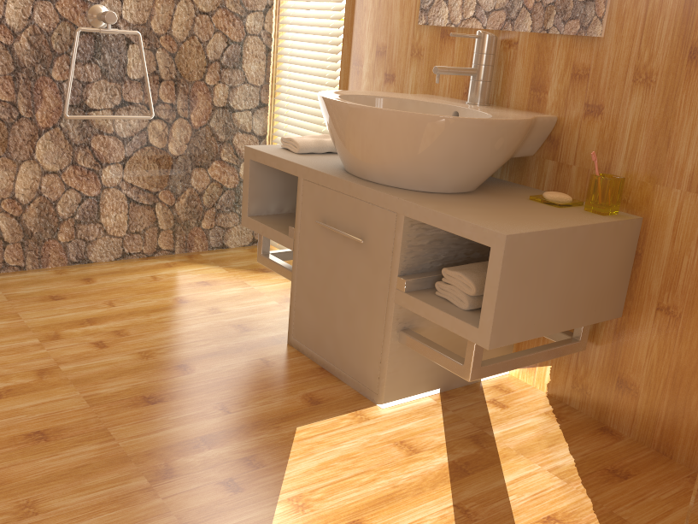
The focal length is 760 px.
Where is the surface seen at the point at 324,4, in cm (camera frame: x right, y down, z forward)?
(-9, -97, 290)

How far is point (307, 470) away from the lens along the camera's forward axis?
67.2 inches

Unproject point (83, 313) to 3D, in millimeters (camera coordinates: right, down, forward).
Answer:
(-876, 169, 2475)

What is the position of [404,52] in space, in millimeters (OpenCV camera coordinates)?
(184, -694, 2541)

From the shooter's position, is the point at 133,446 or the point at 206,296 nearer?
the point at 133,446

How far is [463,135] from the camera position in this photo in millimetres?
1852

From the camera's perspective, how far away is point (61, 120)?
2721 mm

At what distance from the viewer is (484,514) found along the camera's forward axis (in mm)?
1609

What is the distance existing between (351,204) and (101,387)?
2.71 ft

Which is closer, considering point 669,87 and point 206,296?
point 669,87

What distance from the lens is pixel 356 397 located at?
2.08m

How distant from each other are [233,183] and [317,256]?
114 cm

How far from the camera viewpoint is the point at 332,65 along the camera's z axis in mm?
2887

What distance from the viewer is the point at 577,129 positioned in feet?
6.67

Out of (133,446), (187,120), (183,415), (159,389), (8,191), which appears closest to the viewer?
(133,446)

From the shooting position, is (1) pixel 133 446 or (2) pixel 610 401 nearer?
(1) pixel 133 446

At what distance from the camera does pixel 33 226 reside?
2.77 m

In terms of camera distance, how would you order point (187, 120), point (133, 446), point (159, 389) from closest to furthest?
point (133, 446) → point (159, 389) → point (187, 120)

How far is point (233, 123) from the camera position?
123 inches

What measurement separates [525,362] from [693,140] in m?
0.65

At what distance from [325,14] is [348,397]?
60.6 inches

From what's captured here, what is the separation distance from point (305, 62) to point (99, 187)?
94 centimetres

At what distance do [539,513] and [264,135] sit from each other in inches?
82.1
